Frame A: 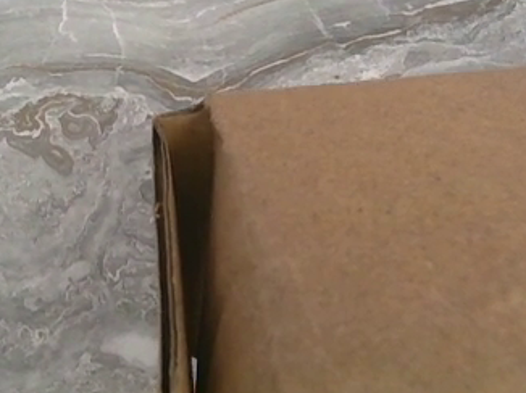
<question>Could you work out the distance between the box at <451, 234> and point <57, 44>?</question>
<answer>0.290m</answer>
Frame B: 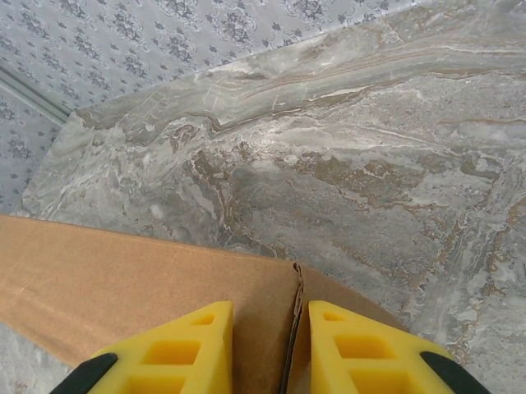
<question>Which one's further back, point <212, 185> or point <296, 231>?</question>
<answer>point <212, 185></answer>
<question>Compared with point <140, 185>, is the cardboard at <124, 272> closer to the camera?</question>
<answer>yes</answer>
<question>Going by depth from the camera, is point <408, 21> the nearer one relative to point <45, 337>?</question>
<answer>no</answer>
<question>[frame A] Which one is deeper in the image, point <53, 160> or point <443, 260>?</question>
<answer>point <53, 160></answer>
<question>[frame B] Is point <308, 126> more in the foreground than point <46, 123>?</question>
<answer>yes</answer>
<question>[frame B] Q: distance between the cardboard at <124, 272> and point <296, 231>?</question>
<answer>0.173m</answer>
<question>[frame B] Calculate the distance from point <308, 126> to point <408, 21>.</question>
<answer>0.160m</answer>
